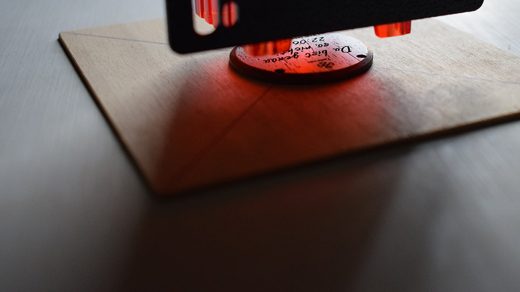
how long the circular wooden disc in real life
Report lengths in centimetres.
5.4

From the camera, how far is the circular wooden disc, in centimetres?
36.7

